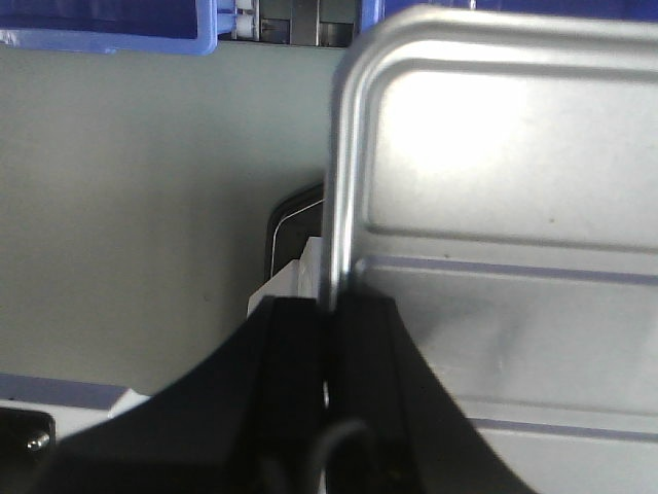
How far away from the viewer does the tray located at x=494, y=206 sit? around 11.2 cm
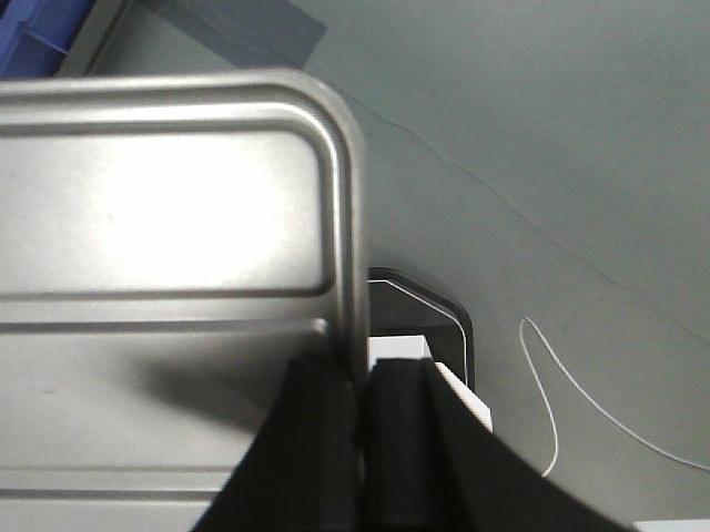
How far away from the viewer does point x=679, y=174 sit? around 98.1 cm
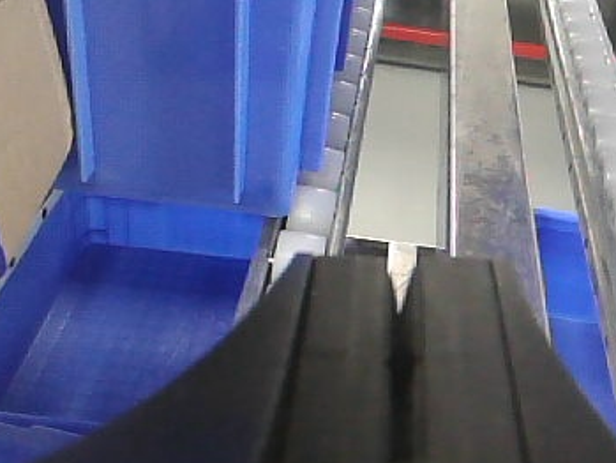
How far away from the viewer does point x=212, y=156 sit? around 37.8 cm
